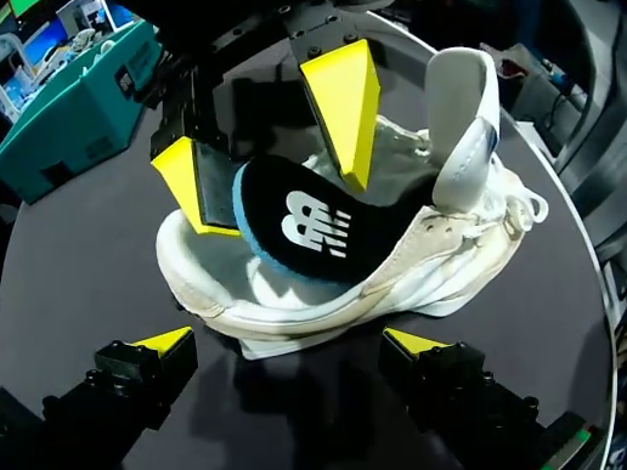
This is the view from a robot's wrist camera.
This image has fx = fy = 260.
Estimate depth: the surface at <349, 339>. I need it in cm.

Around 18.0 centimetres.

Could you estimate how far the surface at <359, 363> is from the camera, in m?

Looks like 0.171 metres.

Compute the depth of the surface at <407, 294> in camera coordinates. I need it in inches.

Roughly 4.8 inches from the viewpoint.

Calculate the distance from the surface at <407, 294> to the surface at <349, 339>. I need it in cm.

I get 7.8 centimetres.

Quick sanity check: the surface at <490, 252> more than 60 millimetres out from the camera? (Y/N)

Y

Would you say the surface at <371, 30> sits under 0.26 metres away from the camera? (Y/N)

N

